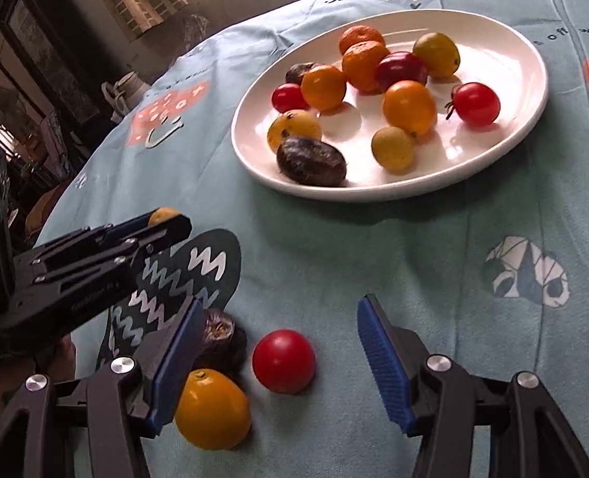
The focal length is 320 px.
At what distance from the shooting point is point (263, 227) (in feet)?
0.717

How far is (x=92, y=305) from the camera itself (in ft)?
0.444

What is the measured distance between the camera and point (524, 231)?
5.11 inches

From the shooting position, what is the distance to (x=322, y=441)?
12.5 centimetres

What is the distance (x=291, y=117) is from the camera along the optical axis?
0.206 m

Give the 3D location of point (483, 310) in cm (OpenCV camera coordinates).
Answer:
(8.5, 3.3, 12.4)

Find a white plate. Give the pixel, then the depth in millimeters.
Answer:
(517, 52), 170 millimeters

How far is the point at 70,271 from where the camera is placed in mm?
144

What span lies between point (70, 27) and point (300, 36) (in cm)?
149.7

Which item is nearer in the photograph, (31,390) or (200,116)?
(31,390)

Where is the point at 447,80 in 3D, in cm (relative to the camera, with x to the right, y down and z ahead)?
(12.4, -12.4, 21.2)

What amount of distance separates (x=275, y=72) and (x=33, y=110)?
230.6cm

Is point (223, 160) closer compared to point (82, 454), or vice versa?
point (82, 454)

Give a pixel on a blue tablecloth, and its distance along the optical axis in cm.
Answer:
[392, 245], 16.3 cm

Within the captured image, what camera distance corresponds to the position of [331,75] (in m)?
0.230

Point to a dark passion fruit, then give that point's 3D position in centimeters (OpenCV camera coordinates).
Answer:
[227,339], at (-3.5, 5.4, 16.2)

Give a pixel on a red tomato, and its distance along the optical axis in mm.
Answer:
[283, 361], 134 mm

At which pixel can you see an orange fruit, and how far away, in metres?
(213, 409), 0.126 metres

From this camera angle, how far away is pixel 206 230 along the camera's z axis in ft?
0.797

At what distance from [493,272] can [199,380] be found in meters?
0.147

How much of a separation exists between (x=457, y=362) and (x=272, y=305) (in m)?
0.105

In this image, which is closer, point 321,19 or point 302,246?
point 302,246
